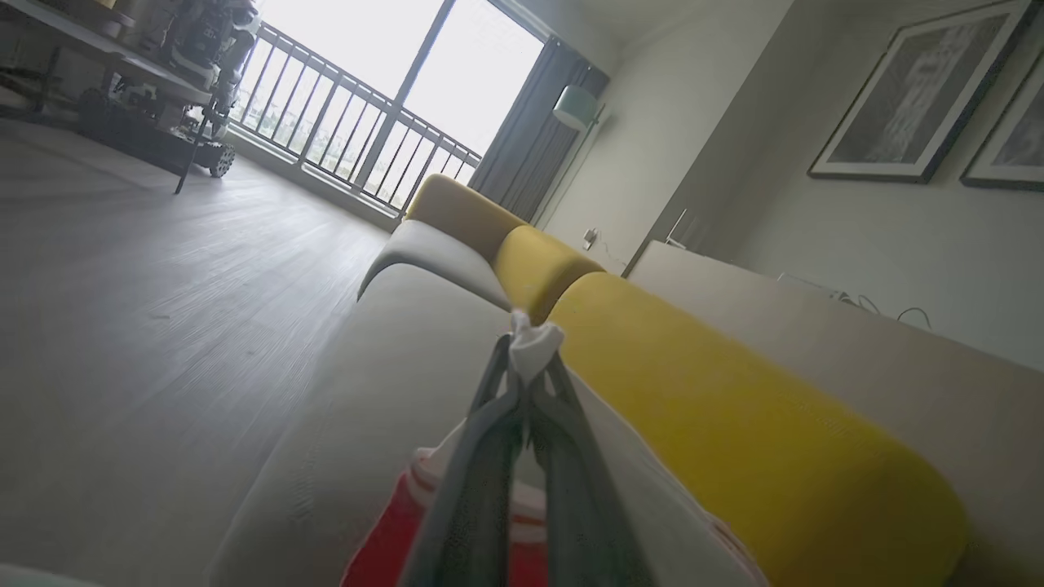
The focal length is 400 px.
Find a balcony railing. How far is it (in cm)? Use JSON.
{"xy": [306, 108], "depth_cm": 314.4}
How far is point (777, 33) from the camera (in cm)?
161.3
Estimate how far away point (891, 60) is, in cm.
132.8
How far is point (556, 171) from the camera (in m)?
3.524
